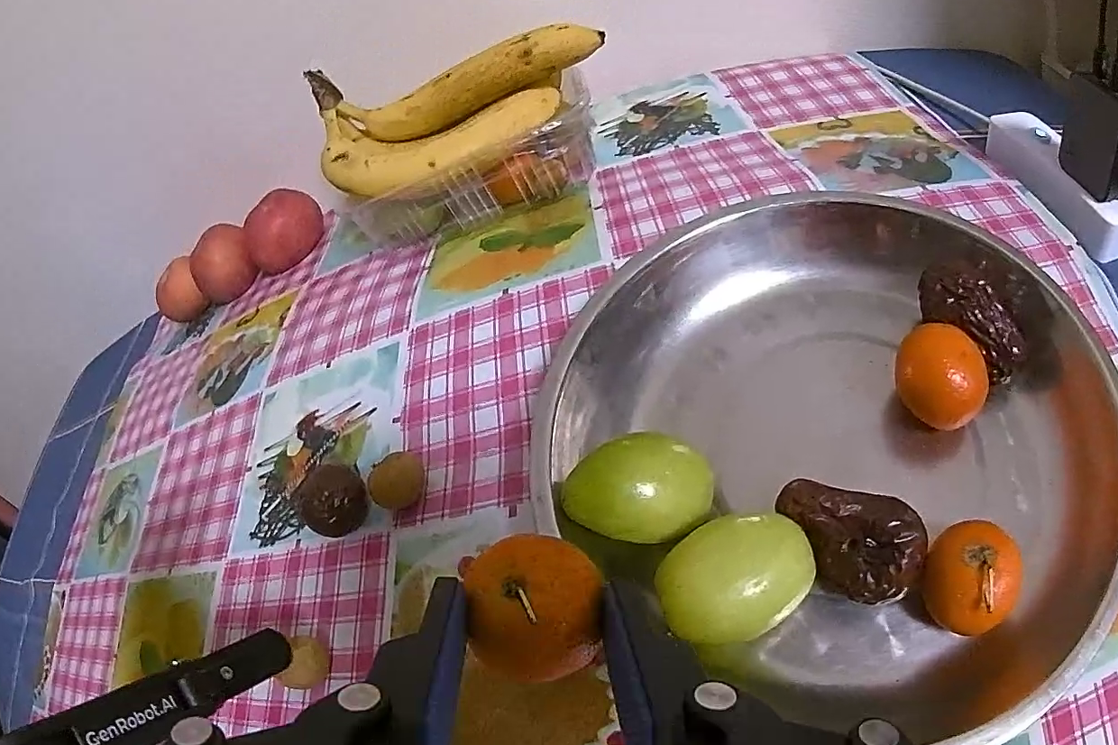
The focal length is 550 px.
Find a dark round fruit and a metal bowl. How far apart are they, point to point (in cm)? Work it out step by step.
Dark round fruit: pixel (333, 492), depth ~ 24.2 cm
Metal bowl: pixel (748, 337), depth ~ 22.7 cm
Gap in the image plane ~ 19.9 cm
Depth gap = 24.2 - 22.7 = 1.5 cm
Straight-line distance = sqrt(gap in the image plane**2 + depth gap**2) = sqrt(19.9**2 + 1.5**2) = 20.0 cm
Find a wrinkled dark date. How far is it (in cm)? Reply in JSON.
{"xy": [869, 541], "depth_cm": 14.1}
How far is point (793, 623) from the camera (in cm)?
16.4
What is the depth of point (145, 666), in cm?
27.2
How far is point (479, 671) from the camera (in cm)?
20.0
